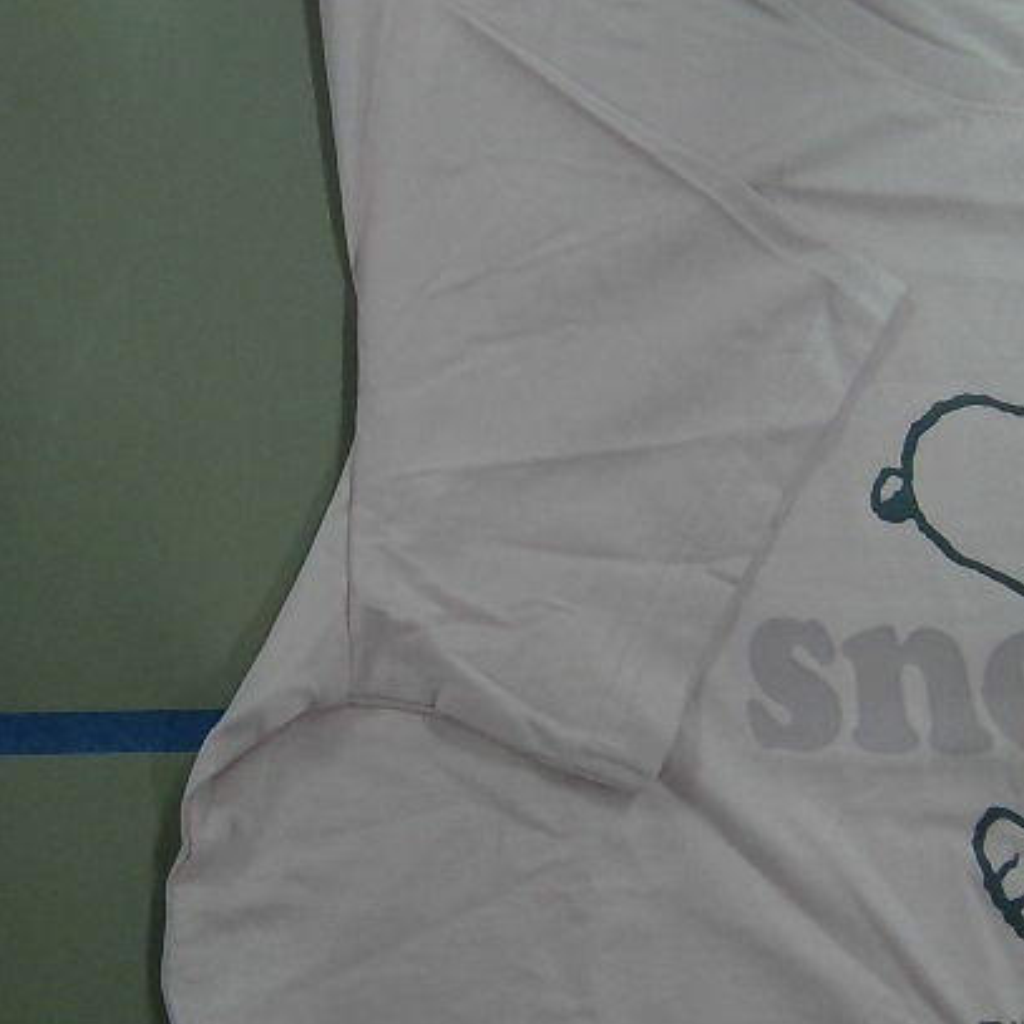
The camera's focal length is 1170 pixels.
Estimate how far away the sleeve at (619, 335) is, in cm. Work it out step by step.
Real span ≈ 15.9 cm
Edges: (357, 348), (890, 323)
Span in the image = √((890 - 357)² + (348 - 323)²) = 534 px
Depth = focal length · real span / span in the image = 1170 · 15.9 / 534 = 34.8 cm
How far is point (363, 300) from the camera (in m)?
0.324
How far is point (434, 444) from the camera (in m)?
0.315
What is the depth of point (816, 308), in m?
0.344
